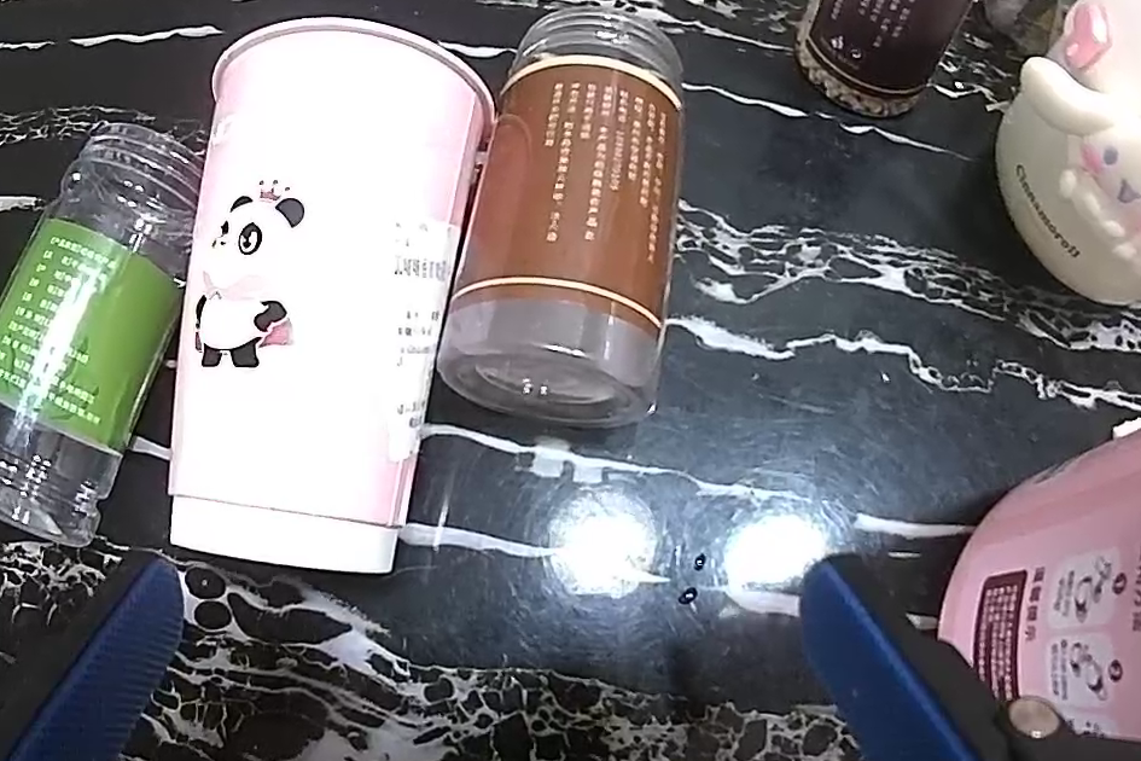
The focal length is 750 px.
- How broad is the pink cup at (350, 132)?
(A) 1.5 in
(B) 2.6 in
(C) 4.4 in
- B
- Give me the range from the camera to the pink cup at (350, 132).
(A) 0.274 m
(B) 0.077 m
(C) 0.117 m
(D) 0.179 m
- D
